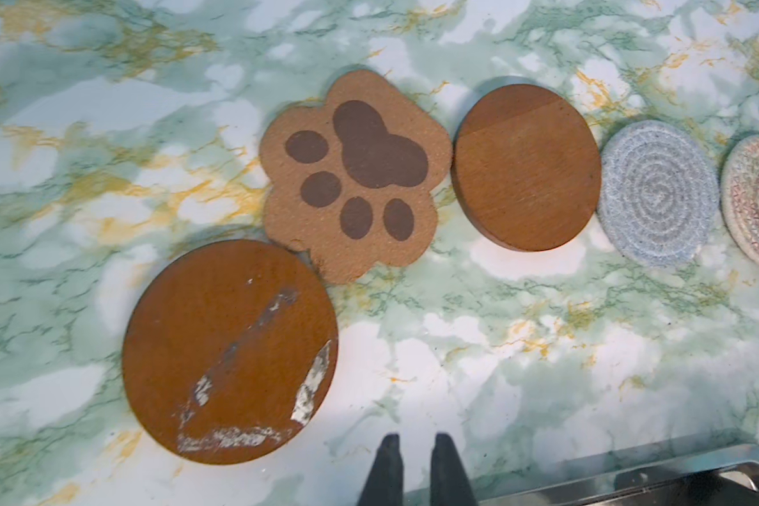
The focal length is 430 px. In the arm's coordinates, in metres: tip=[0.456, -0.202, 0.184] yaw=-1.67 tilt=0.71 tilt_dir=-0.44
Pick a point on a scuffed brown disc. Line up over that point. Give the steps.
Scuffed brown disc: pixel (231, 329)
Going straight down, the gripper lands at: (331, 364)
Error right in the picture ≈ -0.055 m
Error up in the picture ≈ 0.019 m
Picture right, in the arm's axes = (cos(yaw), sin(yaw)) = (cos(-1.67), sin(-1.67)) = (-0.099, -0.995)
Picture up, in the arm's axes = (-sin(yaw), cos(yaw)) = (0.995, -0.099)
Move = error right · picture right + error up · picture up = -0.055 · (-0.099, -0.995) + 0.019 · (0.995, -0.099) = (0.024, 0.053) m
New position = tip + move = (0.456, -0.202) + (0.024, 0.053) = (0.480, -0.149) m
Length of the move = √(0.024² + 0.053²) = 0.058 m
Lined up before the move (within 0.02 m)? 0.058 ≥ 0.02, so no
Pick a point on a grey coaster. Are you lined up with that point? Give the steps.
Grey coaster: pixel (658, 175)
Going straight down, the gripper lands at: (331, 364)
Error right in the picture ≈ 0.238 m
Error up in the picture ≈ 0.119 m
Picture right, in the arm's axes = (cos(yaw), sin(yaw)) = (cos(-1.67), sin(-1.67)) = (-0.099, -0.995)
Picture up, in the arm's axes = (-sin(yaw), cos(yaw)) = (0.995, -0.099)
Move = error right · picture right + error up · picture up = 0.238 · (-0.099, -0.995) + 0.119 · (0.995, -0.099) = (0.095, -0.249) m
New position = tip + move = (0.456, -0.202) + (0.095, -0.249) = (0.551, -0.451) m
Length of the move = √(0.095² + (-0.249)²) = 0.267 m
Lined up (within 0.02 m)? 0.267 ≥ 0.02, so no
